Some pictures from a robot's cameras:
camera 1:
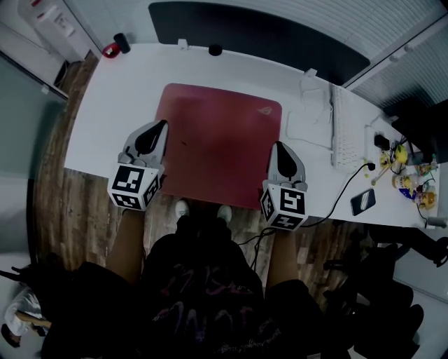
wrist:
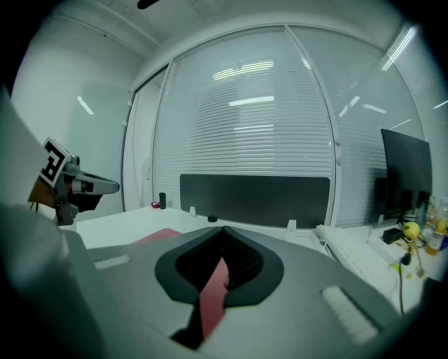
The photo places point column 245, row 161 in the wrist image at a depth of 20.8 in.
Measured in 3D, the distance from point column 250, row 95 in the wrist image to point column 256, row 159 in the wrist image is 14.6 in.
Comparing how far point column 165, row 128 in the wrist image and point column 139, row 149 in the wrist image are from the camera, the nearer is point column 165, row 128 in the wrist image.
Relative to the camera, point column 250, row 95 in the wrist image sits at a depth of 20.0 in.
